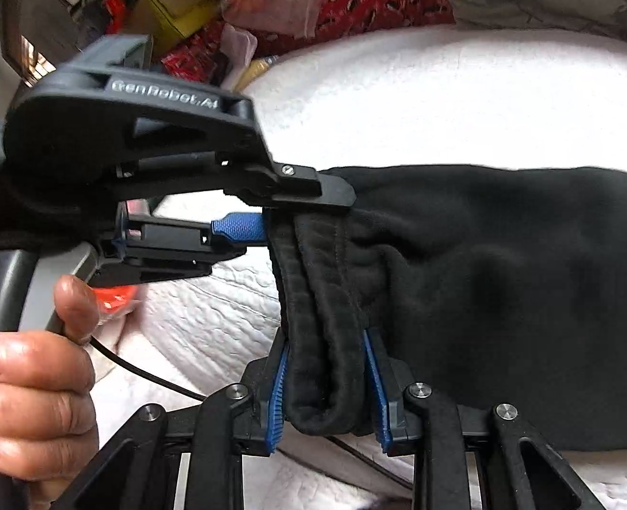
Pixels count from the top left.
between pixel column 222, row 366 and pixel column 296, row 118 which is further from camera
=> pixel column 296, row 118
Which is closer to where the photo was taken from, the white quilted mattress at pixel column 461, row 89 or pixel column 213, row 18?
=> white quilted mattress at pixel column 461, row 89
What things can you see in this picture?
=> There are two black grippers with blue pads, a hand, a piece of black fabric, a cable, a white quilted surface and some colorful clutter in the background.
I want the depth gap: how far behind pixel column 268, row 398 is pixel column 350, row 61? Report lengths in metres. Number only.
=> 0.308
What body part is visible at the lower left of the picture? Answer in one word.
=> Hand
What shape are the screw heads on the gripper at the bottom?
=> Round, like small discs
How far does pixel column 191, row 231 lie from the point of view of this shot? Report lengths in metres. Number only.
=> 0.136
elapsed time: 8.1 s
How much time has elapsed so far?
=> The elapsed time is 8.1 s.
